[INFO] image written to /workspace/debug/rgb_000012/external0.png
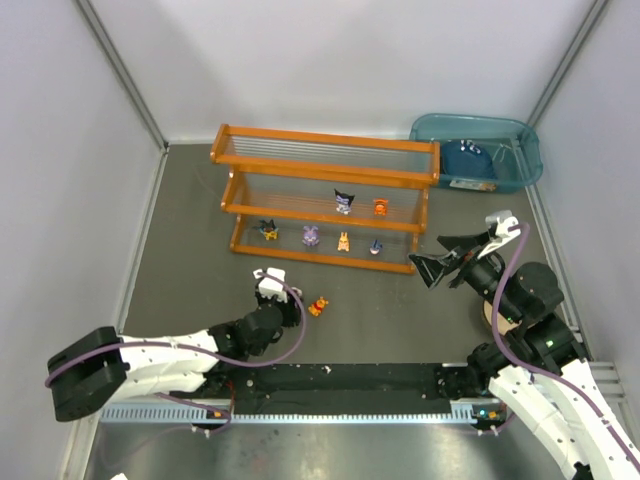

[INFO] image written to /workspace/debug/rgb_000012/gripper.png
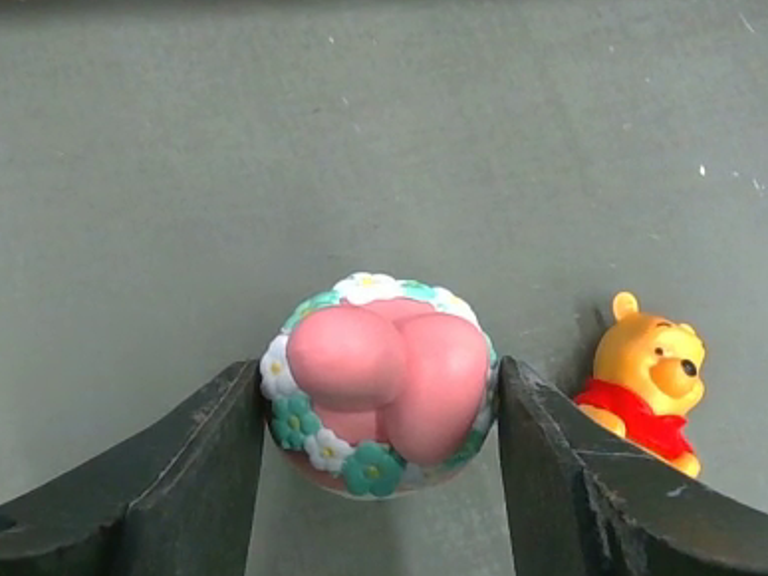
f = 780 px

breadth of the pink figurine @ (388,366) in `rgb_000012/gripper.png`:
0.04 metres
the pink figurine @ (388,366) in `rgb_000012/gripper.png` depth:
0.12 metres
